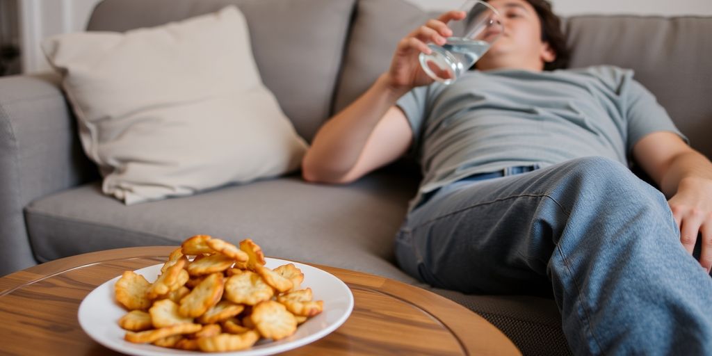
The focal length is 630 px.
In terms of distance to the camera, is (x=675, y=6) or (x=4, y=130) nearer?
(x=4, y=130)

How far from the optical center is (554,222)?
82 cm

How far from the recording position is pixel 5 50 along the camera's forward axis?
3229 millimetres

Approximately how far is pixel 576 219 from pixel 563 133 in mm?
595

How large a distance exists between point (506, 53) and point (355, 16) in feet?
1.73

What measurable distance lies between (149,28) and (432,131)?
97cm

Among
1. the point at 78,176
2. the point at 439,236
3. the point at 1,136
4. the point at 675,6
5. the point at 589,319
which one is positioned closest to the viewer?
the point at 589,319

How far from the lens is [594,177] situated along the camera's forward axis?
83cm

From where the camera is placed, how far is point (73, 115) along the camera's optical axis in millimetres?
1615

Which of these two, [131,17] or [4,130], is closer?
[4,130]

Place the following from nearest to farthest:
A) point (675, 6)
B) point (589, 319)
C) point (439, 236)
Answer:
1. point (589, 319)
2. point (439, 236)
3. point (675, 6)

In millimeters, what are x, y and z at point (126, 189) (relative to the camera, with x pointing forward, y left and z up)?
(1477, 542, -27)

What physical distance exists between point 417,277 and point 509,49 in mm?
652

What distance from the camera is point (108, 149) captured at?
1.52 m

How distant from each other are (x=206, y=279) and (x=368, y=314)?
19 cm

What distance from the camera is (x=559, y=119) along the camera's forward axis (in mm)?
1356

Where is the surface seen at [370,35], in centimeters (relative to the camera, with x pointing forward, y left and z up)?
(175, -4, 40)

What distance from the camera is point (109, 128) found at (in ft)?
5.05

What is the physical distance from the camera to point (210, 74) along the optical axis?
65.6 inches

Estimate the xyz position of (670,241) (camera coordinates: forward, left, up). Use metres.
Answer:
(0.72, -0.36, -0.07)

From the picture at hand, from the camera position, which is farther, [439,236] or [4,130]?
[4,130]

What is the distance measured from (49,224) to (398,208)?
0.81m

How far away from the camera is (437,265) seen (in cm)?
115
